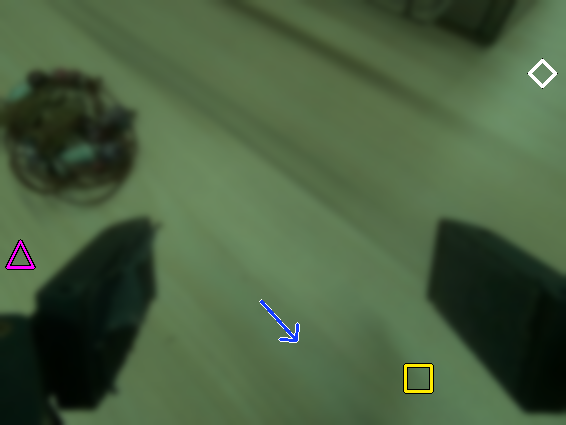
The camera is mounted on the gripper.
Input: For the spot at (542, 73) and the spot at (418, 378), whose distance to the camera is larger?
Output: The spot at (542, 73) is the more distant one.
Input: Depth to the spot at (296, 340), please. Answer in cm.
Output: Somewhere near 12.5 cm.
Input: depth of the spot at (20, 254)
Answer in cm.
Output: About 13.7 cm from the camera.
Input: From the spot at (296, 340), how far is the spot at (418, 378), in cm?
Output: The distance is about 3.9 cm.
